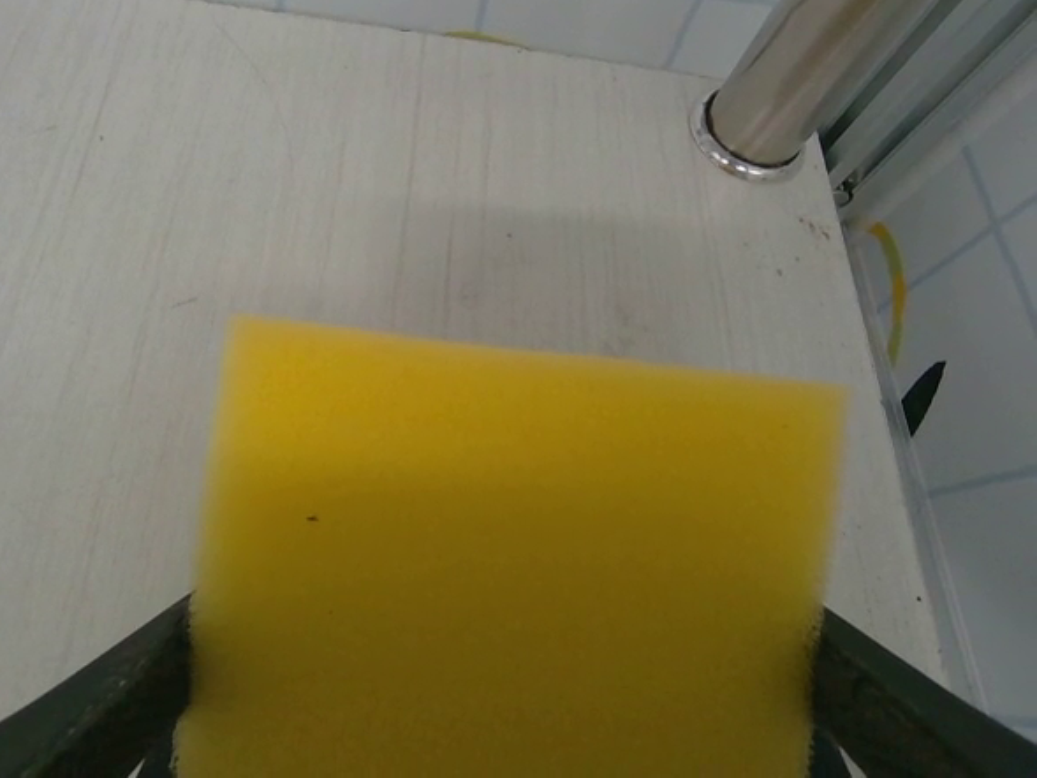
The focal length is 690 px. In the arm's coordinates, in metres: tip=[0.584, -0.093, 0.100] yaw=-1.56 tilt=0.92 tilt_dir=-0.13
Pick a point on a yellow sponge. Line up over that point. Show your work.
Yellow sponge: at (486, 562)
Spot straight below the gripper: (495, 608)
Gap right in the image ≈ -0.004 m
Gap up in the image ≈ 0.004 m
Image right, in the arm's axes = (cos(yaw), sin(yaw)) = (cos(-1.56), sin(-1.56)) = (0.011, -1.000)
Image up, in the arm's axes = (-sin(yaw), cos(yaw)) = (1.000, 0.011)
Move = gap right * image right + gap up * image up = -0.004 * (0.011, -1.000) + 0.004 * (1.000, 0.011) = (0.004, 0.004) m
Target = tip + move = (0.584, -0.093) + (0.004, 0.004) = (0.588, -0.089) m
Length of the move = sqrt(0.004^2 + 0.004^2) = 0.006 m
Lined up before moving (within 0.02 m)? 0.006 < 0.02, so yes
